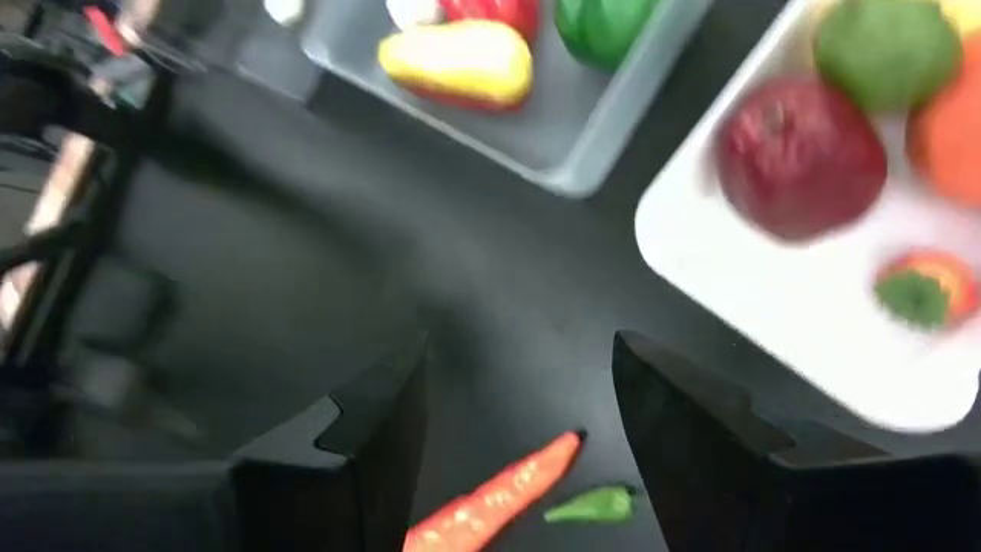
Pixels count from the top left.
[request] How much further along its pointing direction must the tool tip go to reach the level of the orange carrot at (465, 523) (inches)?
[reply] 5.6 in.
[request] What is the depth gap between the gripper fingertips and the strawberry at (925, 282), along the approach direction only (inches)?
[reply] 4.2 in.
[request] Give the two-axis move, ignoring depth, that centers the gripper on the orange carrot at (465, 523). I need it in inches.
[reply] 1.0 in left and 7.8 in down.
[request] The strawberry at (925, 282), left or right of the fingertips, and how much (inches)?
[reply] 7.1 in right.
